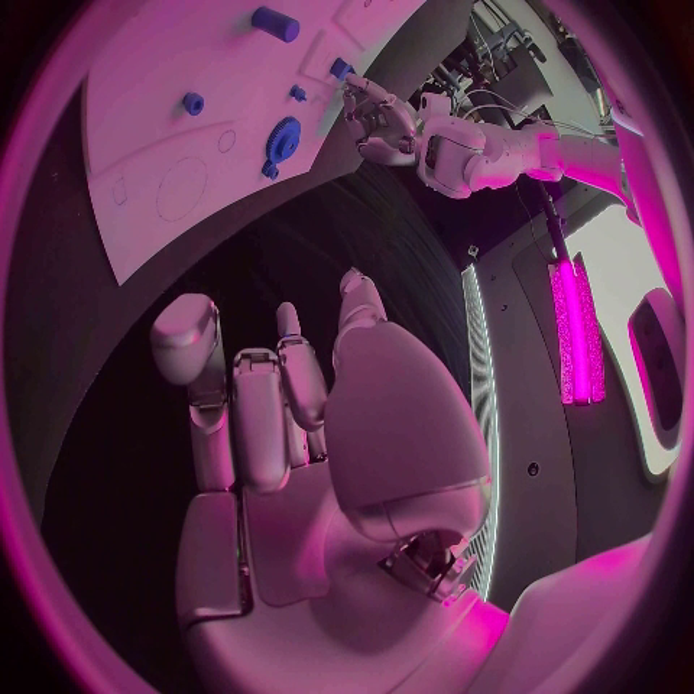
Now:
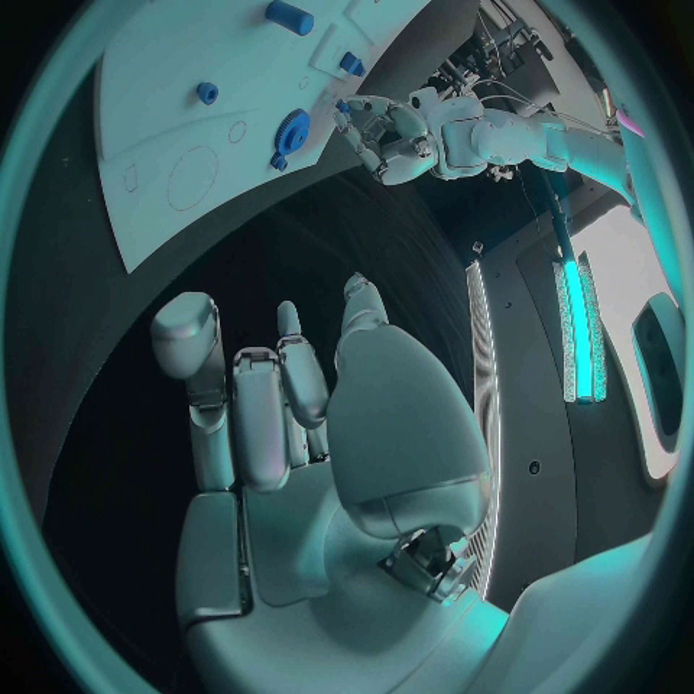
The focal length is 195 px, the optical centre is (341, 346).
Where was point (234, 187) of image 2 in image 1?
[225, 196]
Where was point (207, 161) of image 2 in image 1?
[196, 171]
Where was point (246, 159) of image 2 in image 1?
[237, 168]
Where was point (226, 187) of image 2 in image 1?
[217, 196]
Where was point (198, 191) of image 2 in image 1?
[189, 201]
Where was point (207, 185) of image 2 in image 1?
[197, 195]
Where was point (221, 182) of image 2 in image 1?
[212, 192]
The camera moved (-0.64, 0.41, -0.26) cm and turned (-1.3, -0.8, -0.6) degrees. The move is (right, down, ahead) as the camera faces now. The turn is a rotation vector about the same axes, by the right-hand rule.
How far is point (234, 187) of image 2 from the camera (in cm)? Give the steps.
Match in image 1: (225, 196)
Lens distortion: too large to triangulate
Depth by eye ≈ 19.4 cm
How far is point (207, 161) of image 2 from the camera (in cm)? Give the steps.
Match in image 1: (196, 171)
Lens distortion: too large to triangulate
Depth by eye ≈ 13.1 cm
